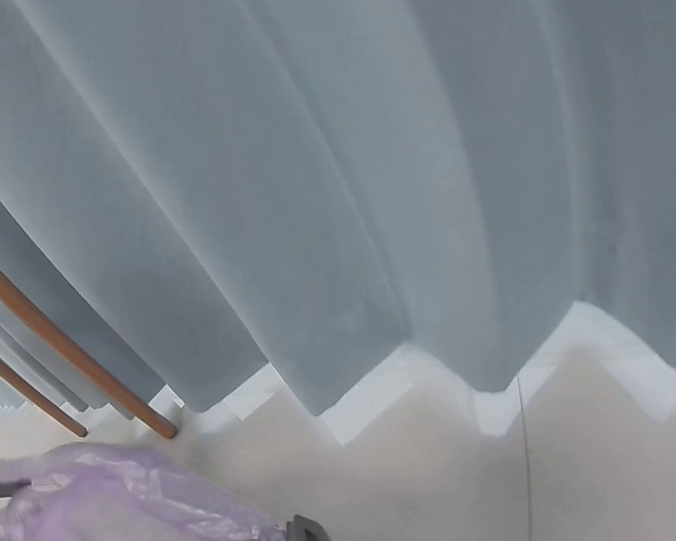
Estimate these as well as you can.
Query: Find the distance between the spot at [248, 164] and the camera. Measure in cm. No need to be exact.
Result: 24
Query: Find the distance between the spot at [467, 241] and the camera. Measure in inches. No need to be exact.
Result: 9
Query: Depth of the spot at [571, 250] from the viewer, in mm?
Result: 287
